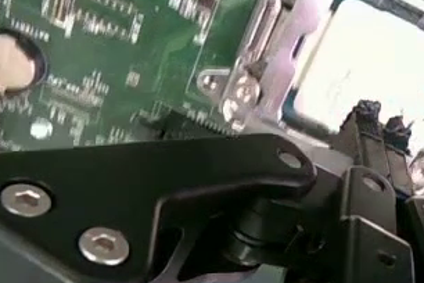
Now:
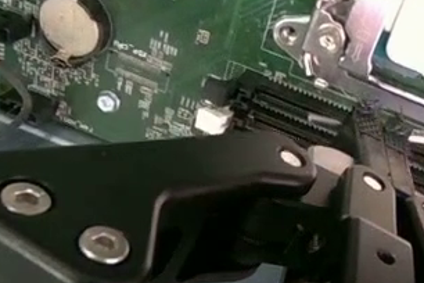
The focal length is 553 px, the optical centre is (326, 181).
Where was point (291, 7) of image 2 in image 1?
[213, 60]
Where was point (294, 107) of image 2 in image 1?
hidden
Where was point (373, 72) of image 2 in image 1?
[282, 120]
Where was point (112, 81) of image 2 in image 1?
[45, 111]
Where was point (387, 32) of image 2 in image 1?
[294, 90]
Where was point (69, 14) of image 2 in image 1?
[6, 52]
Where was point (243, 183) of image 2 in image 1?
on the gripper
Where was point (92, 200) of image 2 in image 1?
on the gripper
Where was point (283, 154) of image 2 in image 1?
on the gripper
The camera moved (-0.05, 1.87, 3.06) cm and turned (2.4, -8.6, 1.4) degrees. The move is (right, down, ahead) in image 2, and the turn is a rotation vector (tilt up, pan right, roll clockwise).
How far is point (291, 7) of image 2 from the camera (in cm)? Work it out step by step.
Match in image 1: (213, 60)
Lens distortion: small
Without the rotation = (213, 60) rotated by (-2.4, 8.6, -1.4) degrees = (296, 88)
Disparity in y = 88 - 7 = 81 px
Pixels from centre = 88 - 181 = -93 px
Depth = (focal length × move down - pixels from centre × move ahead) / disparity = (553 × 1.87 - (-93) × 3.06) / 81 = (1034.11 - (-284.58)) / 81 = 1318.69 / 81 = 16.3 cm
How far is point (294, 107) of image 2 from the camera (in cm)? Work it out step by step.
Match in image 1: hidden, so can't triangulate
Depth by eye ≈ 17.5 cm
